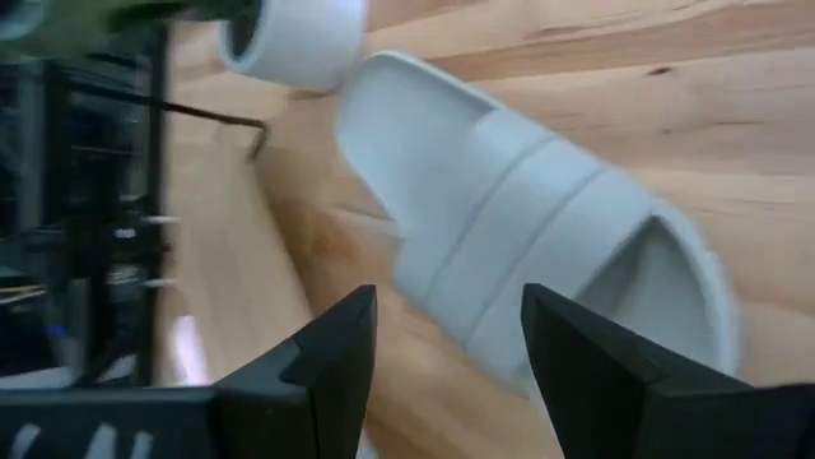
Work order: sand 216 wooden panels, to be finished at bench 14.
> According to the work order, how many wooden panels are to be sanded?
The work order calls for 216 wooden panels to be sanded.
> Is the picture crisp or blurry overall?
Somewhat blurry
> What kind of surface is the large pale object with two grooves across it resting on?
A wooden surface
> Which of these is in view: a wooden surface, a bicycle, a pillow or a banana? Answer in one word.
Wood
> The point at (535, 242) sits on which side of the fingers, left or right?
right
